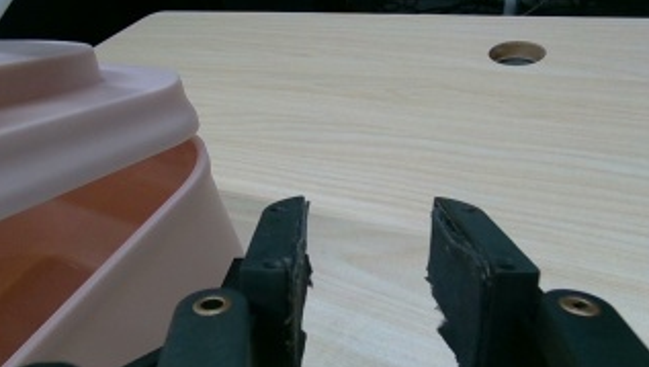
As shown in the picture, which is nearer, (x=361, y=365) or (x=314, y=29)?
(x=361, y=365)

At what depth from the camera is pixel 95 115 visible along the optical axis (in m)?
0.14

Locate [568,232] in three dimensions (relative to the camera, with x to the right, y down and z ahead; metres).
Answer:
(0.139, 0.028, 0.250)

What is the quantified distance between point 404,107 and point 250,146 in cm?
13.2

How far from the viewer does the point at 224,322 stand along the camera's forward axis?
64mm

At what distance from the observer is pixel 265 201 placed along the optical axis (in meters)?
0.32

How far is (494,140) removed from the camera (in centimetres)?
32.4

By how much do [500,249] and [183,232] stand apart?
9.9 centimetres

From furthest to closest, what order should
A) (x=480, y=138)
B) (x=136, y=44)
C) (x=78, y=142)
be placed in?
(x=136, y=44) > (x=480, y=138) > (x=78, y=142)

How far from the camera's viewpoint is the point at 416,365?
0.21 meters

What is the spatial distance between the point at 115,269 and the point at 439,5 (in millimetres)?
2215

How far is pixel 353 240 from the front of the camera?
274 millimetres

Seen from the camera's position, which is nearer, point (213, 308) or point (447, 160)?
point (213, 308)

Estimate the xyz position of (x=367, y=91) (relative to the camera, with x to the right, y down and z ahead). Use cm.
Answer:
(3.9, -8.3, 40.7)

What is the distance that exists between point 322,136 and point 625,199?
0.704 feet

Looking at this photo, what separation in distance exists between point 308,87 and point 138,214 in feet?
0.76

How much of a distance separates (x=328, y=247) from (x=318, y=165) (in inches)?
3.29

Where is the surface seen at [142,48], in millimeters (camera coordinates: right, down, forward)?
(-236, -175, 588)

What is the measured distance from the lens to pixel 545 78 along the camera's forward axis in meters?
0.37

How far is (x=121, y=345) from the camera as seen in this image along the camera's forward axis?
10.9cm

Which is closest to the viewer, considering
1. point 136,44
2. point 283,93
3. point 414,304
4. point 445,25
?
point 414,304

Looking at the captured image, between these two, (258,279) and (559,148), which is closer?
(258,279)

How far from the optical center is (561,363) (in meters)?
0.06
